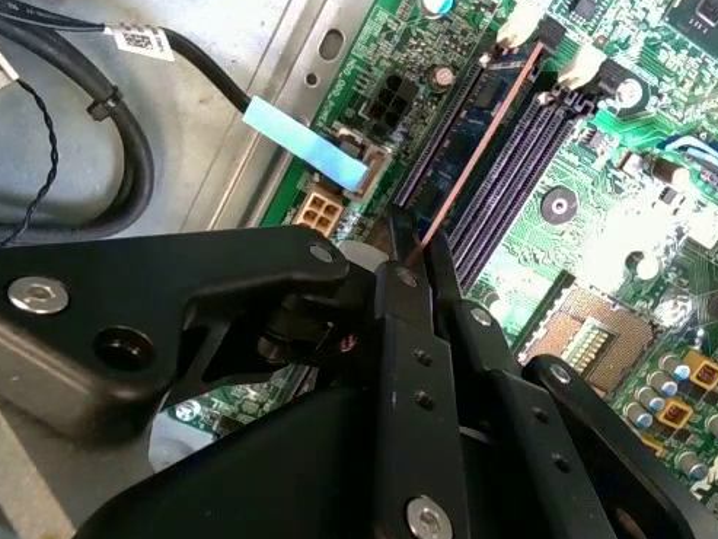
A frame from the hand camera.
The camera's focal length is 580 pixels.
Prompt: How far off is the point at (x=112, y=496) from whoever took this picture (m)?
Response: 0.062m

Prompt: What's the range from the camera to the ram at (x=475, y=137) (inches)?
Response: 6.4in

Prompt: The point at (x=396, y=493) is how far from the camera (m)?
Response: 0.065m

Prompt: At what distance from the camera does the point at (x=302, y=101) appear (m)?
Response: 0.174m

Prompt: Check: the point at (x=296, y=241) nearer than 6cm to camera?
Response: no

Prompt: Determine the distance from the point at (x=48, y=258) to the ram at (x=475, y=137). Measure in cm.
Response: 11.8cm

